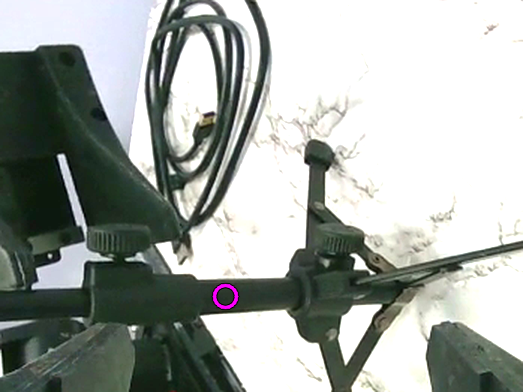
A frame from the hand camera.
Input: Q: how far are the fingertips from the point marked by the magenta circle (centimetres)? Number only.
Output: 8.5
